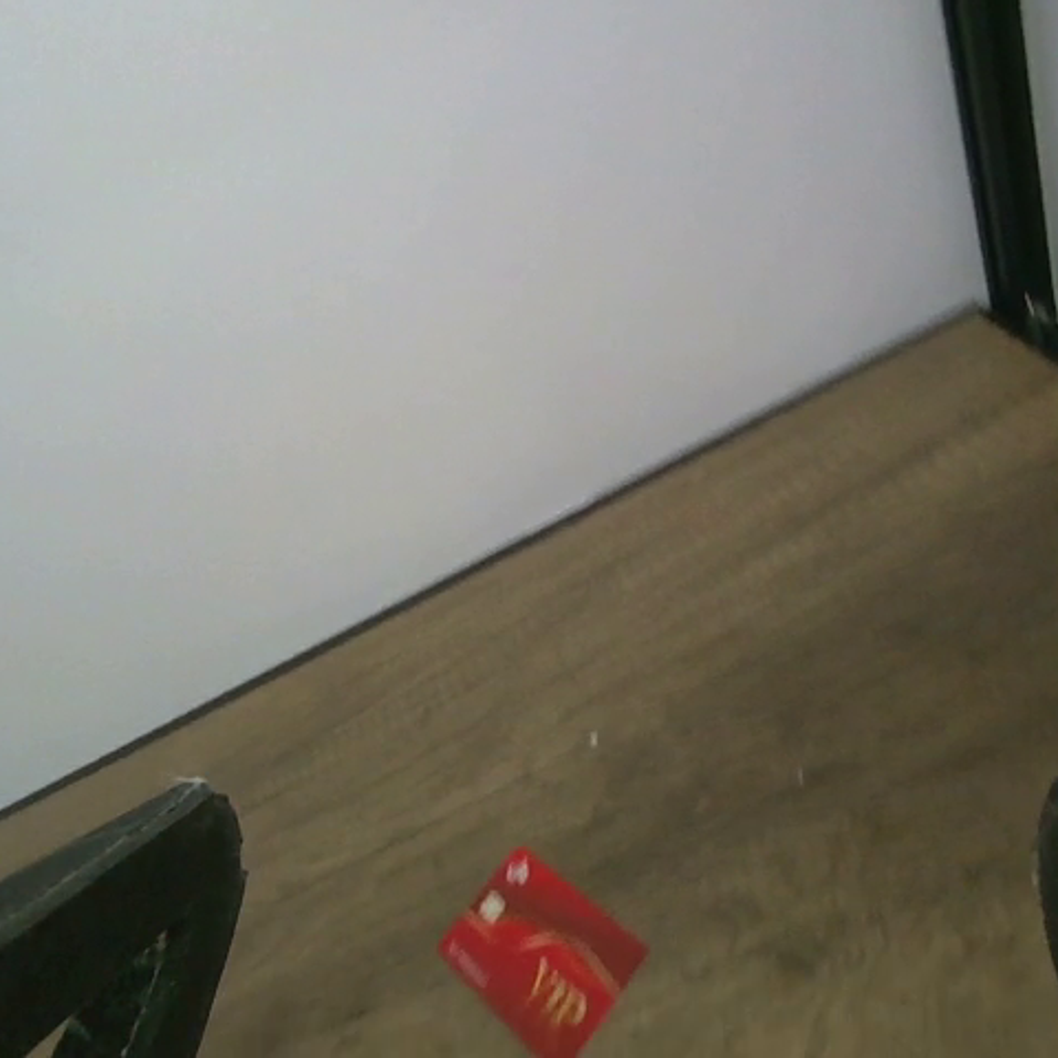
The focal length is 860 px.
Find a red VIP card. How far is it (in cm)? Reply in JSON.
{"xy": [547, 959], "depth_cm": 33.4}
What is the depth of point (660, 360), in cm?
54.0
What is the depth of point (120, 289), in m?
0.445
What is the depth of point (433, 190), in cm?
45.4
